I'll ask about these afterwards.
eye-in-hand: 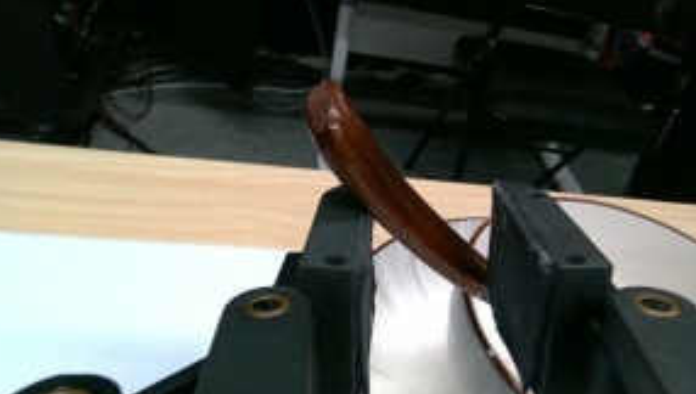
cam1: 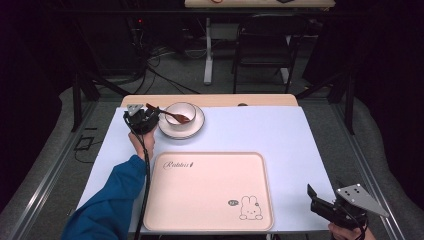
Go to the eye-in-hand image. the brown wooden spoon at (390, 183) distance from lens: 98 mm.
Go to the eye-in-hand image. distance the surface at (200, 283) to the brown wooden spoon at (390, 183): 159 mm.
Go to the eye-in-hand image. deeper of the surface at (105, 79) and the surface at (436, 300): The surface at (105, 79).
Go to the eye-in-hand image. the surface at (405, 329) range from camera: 212 mm.
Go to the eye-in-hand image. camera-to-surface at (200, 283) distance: 234 mm.
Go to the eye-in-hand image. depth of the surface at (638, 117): 1065 mm.
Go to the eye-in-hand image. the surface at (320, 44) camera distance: 1862 mm.
